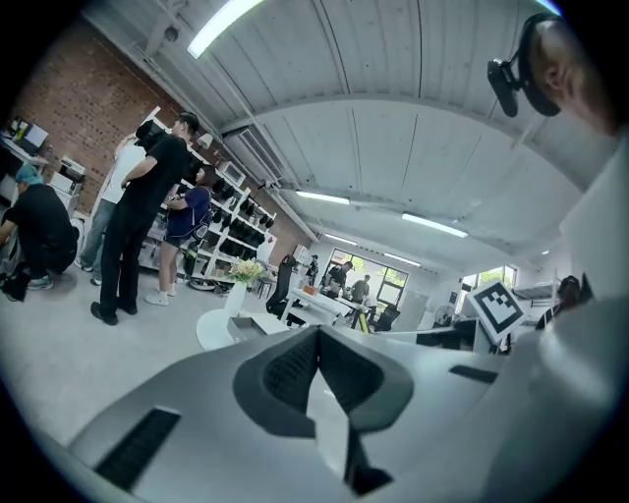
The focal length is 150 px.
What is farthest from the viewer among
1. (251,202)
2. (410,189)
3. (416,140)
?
(251,202)

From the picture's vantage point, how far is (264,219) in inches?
126.86

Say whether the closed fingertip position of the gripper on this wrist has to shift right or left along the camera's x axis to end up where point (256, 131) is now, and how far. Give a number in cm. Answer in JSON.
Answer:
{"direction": "left", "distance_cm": 102.2}

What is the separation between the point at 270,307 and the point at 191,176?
2.202 metres

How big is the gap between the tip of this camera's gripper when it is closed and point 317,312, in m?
1.849

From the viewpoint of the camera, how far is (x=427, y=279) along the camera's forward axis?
14.762 ft

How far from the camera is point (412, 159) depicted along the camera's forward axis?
1589 mm

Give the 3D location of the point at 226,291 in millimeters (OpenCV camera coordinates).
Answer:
(-1622, 734, 2479)

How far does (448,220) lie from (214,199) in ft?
13.653

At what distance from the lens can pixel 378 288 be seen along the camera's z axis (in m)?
4.759

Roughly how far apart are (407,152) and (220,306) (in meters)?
3.450

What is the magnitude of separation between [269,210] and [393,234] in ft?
11.609

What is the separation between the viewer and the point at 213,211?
2.201m

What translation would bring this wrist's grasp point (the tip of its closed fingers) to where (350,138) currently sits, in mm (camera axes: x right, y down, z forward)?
(499, -1639, 1620)

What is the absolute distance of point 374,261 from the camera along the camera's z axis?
4.943 m

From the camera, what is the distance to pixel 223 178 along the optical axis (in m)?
2.066

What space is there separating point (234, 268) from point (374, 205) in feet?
9.302

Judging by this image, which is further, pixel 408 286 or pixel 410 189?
pixel 408 286

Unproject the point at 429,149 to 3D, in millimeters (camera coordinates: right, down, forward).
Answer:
(1416, -1249, 1315)

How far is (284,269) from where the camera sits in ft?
6.445

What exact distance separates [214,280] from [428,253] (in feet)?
17.854

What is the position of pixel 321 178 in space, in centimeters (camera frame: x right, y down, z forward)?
(16.9, -155.3, 292.6)

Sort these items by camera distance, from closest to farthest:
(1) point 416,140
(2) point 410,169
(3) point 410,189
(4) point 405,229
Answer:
(1) point 416,140 → (2) point 410,169 → (3) point 410,189 → (4) point 405,229

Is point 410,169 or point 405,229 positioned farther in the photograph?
point 405,229

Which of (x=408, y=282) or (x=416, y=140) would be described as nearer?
(x=416, y=140)

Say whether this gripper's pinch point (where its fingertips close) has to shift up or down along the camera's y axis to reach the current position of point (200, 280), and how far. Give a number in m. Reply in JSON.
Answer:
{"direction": "down", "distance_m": 0.446}

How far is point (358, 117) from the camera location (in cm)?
138.3
